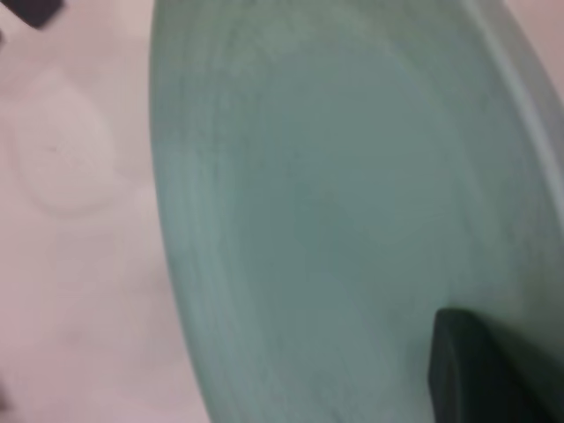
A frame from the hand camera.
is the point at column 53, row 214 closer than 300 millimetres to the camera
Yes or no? no
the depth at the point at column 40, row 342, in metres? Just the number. 0.422
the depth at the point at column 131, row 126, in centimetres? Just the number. 47.0
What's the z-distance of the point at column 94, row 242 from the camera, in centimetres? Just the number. 44.1
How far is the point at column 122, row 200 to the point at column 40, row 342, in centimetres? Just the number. 12.8
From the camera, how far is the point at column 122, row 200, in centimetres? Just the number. 44.8
